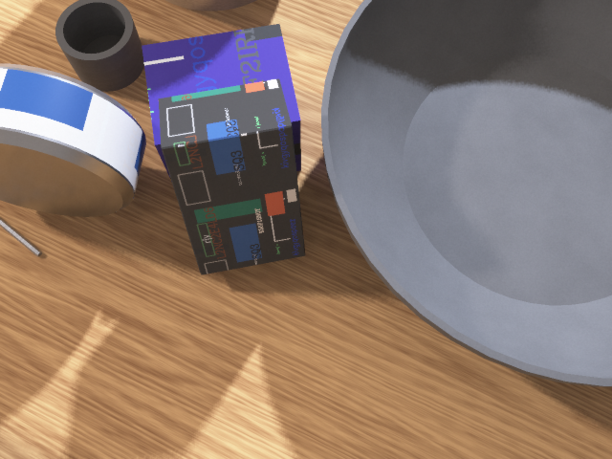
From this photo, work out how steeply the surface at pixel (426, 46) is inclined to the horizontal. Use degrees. 36 degrees
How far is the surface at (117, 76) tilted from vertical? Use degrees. 1 degree
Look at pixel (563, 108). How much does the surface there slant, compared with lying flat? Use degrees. 0 degrees
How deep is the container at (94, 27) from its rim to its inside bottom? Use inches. 1 in
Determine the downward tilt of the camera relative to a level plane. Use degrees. 70 degrees
